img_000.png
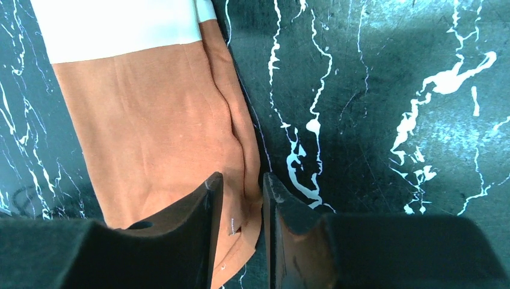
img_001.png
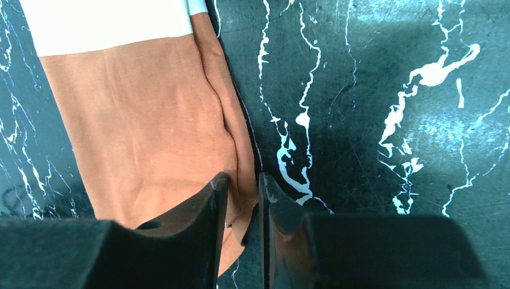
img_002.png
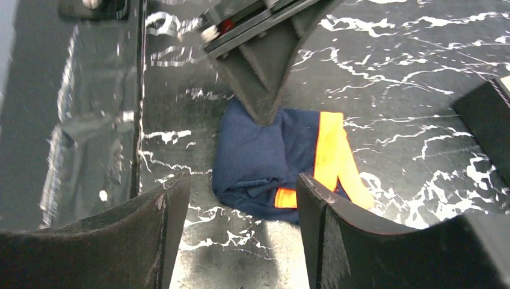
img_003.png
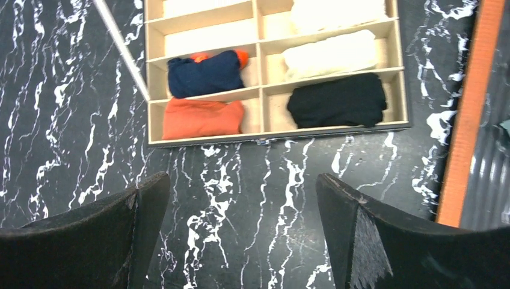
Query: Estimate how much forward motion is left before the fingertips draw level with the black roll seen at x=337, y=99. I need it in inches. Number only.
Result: 5.7
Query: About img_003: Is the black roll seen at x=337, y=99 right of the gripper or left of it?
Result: right
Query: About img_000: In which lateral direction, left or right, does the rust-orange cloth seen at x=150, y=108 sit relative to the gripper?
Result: left
